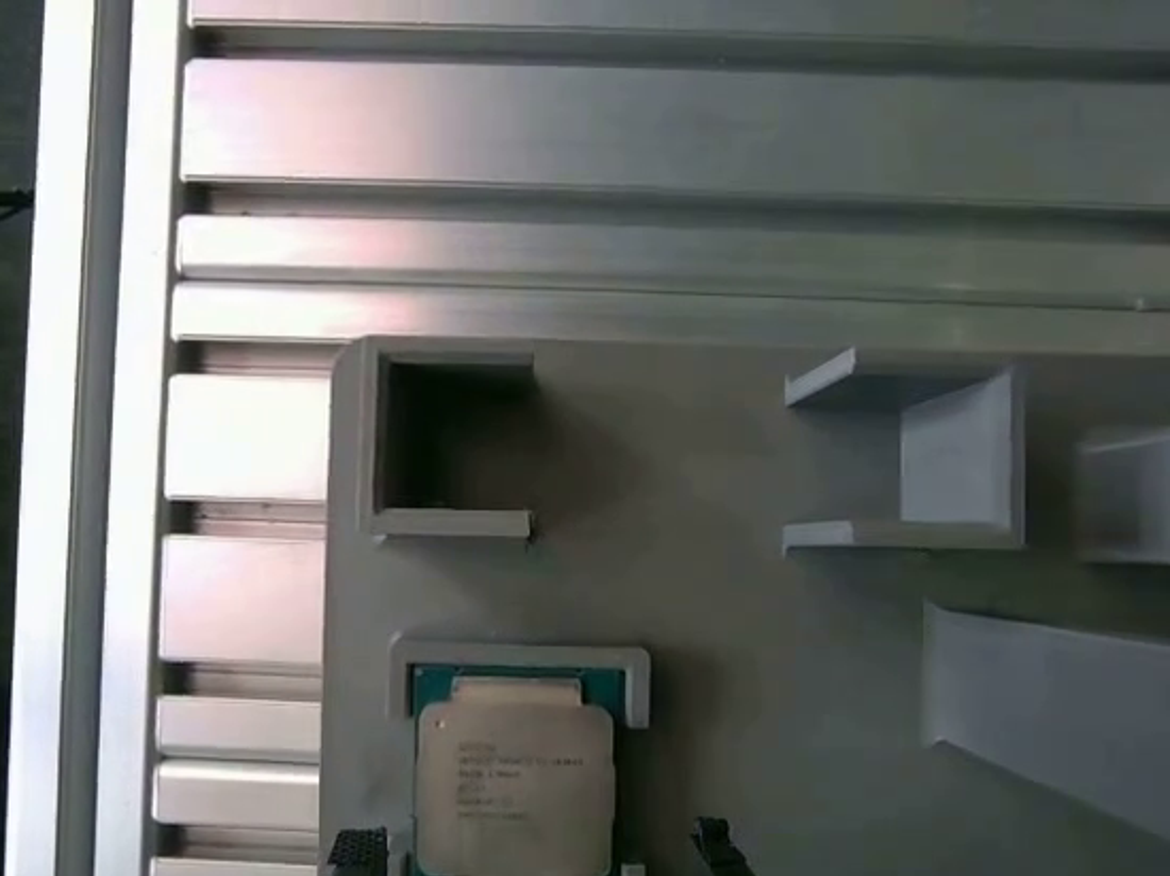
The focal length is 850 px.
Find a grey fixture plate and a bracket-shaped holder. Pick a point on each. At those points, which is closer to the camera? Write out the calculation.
Grey fixture plate: pixel (662, 462), depth: about 19.9 cm
Bracket-shaped holder: pixel (954, 409), depth: about 17.5 cm
Compare the depths: 17.5 < 19.9
Closer to the camera: bracket-shaped holder
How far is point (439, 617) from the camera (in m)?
0.199
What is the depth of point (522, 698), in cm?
18.5
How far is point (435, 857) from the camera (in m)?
0.184
